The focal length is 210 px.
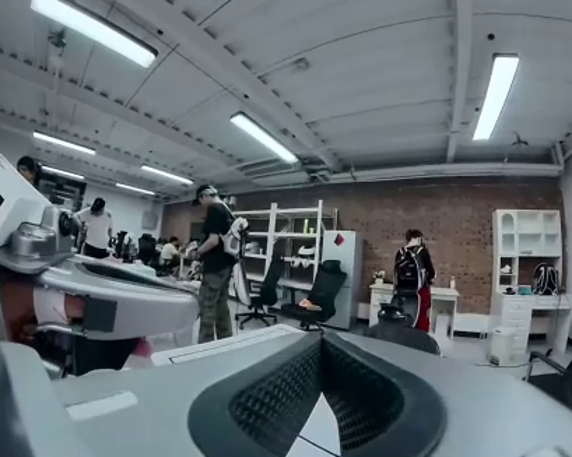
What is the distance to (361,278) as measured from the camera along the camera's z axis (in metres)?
3.41

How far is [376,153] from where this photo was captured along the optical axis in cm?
320.2

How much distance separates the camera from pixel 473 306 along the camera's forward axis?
2282mm

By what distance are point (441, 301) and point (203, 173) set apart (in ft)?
18.34

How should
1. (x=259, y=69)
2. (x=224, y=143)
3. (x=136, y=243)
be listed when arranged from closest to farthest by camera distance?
(x=259, y=69)
(x=224, y=143)
(x=136, y=243)

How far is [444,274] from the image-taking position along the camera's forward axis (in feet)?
8.61

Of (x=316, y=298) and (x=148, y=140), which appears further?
(x=148, y=140)

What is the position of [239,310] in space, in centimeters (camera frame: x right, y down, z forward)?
(-81.7, 141.3, 355.2)

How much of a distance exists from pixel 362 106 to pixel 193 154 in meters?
3.43

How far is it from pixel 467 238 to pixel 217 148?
4536 millimetres

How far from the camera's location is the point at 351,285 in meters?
2.94

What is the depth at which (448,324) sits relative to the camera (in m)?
2.42

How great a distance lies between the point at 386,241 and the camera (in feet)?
10.64

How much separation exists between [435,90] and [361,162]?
6.754 ft

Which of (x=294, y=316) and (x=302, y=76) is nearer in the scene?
(x=302, y=76)

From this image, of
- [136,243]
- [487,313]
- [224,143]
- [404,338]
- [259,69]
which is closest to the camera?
[404,338]

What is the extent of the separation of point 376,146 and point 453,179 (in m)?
1.39

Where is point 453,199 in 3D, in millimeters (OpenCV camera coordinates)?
(2598, -464, 2661)

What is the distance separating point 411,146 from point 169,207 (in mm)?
7478

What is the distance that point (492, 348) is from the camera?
1.47 metres

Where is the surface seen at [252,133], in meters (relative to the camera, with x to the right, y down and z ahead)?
(-0.433, -1.157, 2.483)

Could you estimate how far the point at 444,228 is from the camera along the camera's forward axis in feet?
8.90

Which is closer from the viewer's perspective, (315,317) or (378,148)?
(315,317)
